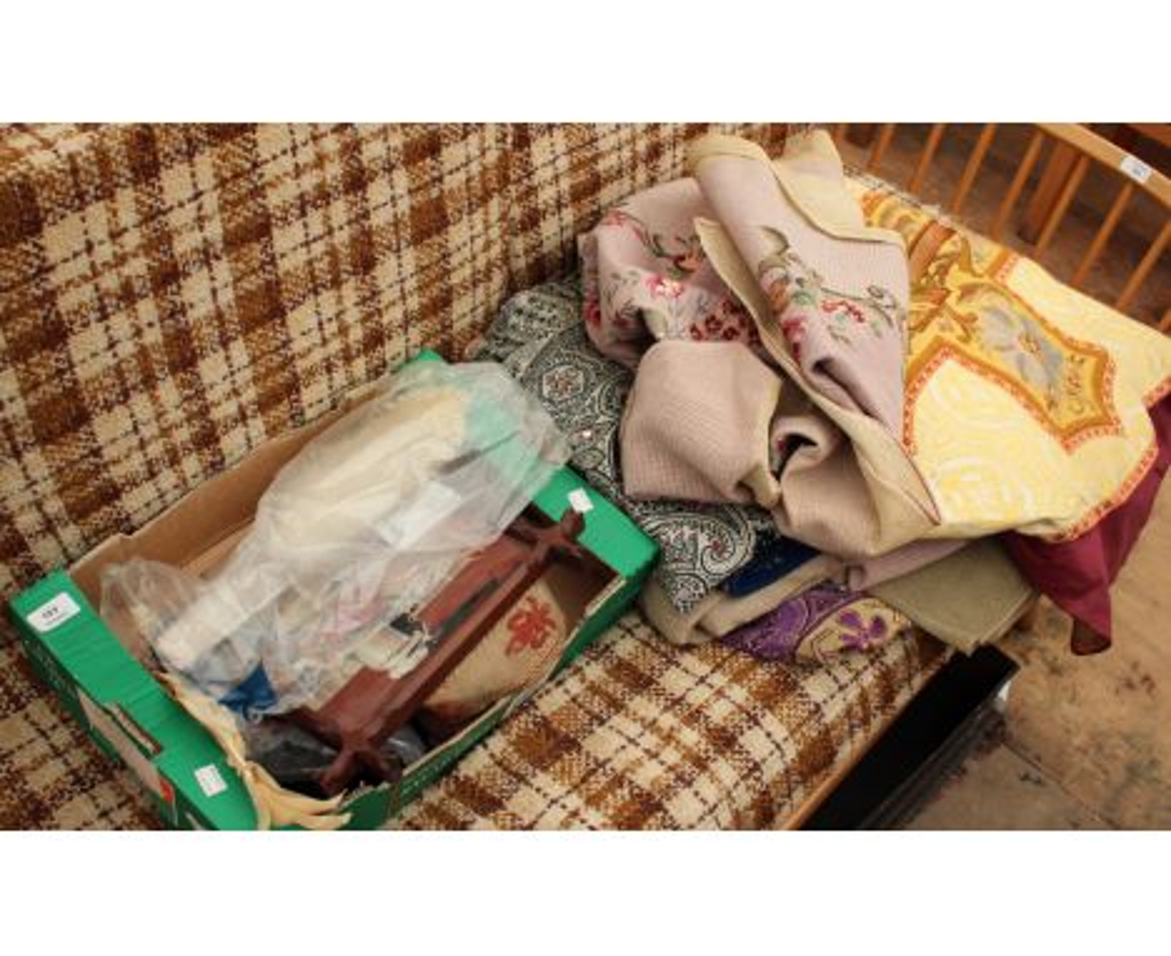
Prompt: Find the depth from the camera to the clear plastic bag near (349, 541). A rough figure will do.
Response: ~1.6 m

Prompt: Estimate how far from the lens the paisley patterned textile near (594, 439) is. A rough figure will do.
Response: ~1.7 m

